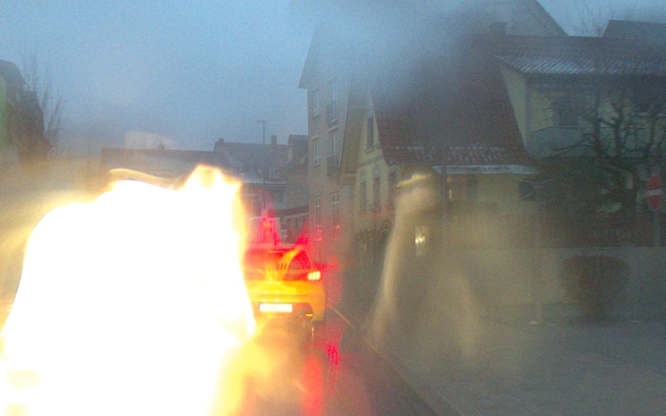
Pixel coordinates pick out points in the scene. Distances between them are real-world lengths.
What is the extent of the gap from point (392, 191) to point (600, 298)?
1810 centimetres

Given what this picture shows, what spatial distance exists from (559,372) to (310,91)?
4281 centimetres

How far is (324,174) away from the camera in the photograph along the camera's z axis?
159 feet

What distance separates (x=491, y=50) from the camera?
3422 centimetres

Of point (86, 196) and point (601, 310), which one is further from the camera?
point (86, 196)

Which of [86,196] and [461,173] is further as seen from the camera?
[86,196]

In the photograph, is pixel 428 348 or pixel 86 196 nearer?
pixel 428 348

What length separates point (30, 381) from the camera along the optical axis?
1352 centimetres

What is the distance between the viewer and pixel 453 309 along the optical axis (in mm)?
18050

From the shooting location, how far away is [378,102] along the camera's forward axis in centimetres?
3155

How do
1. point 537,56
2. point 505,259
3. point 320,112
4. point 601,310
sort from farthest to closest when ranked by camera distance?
point 320,112, point 537,56, point 505,259, point 601,310

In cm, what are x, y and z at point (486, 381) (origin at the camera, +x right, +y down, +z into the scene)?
(159, 171, 881)

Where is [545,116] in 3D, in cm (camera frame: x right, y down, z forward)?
(764, -312, 3110)

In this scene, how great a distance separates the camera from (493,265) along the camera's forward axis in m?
18.4

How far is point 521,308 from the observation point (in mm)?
17340

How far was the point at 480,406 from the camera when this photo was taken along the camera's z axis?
25.5 feet

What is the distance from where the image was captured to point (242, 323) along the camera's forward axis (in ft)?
42.3

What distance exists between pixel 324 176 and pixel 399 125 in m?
17.7

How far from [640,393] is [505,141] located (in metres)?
23.9

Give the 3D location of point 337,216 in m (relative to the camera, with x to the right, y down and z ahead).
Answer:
(0.27, 0.43, 46.19)

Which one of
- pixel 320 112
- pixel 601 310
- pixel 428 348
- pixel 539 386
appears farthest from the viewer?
pixel 320 112

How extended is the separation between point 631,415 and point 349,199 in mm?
37045

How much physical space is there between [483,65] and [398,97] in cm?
425
